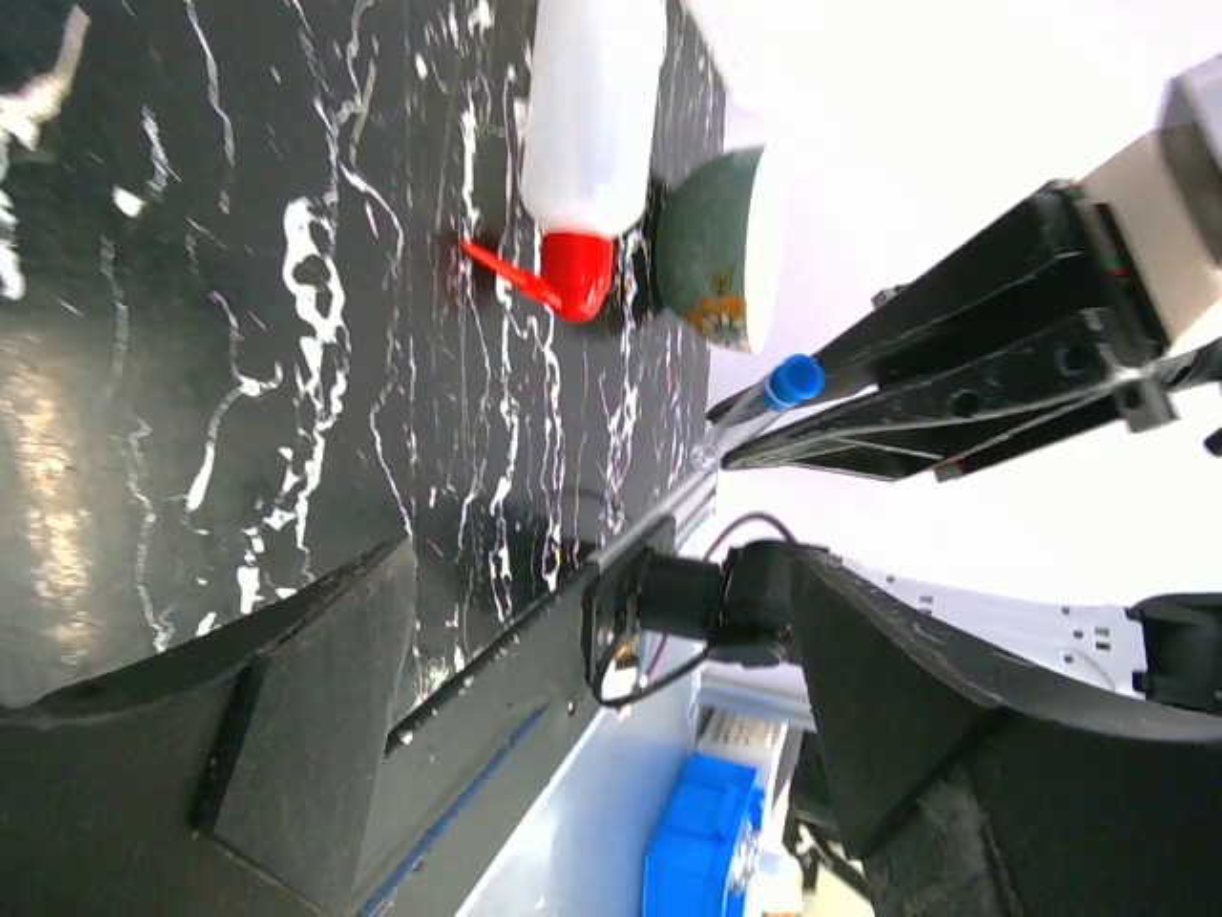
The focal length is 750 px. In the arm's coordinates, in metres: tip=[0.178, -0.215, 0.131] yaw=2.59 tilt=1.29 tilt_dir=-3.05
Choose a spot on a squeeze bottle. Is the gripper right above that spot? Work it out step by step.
Squeeze bottle: pixel (600, 48)
Where the gripper would land: (150, 493)
Gap right in the picture ≈ 0.183 m
Gap up in the picture ≈ 0.145 m
Picture right, in the arm's axes = (cos(yaw), sin(yaw)) = (cos(2.59), sin(2.59)) = (-0.852, 0.524)
Picture up, in the arm's axes = (-sin(yaw), cos(yaw)) = (-0.524, -0.852)
Move = gap right * picture right + gap up * picture up = 0.183 * (-0.852, 0.524) + 0.145 * (-0.524, -0.852) = (-0.232, -0.028) m
Goal = tip + move = (0.178, -0.215) + (-0.232, -0.028) = (-0.054, -0.243) m
Length of the move = sqrt((-0.232)^2 + (-0.028)^2) = 0.234 m
Lined up (within 0.02 m)? 0.234 >= 0.02, so no
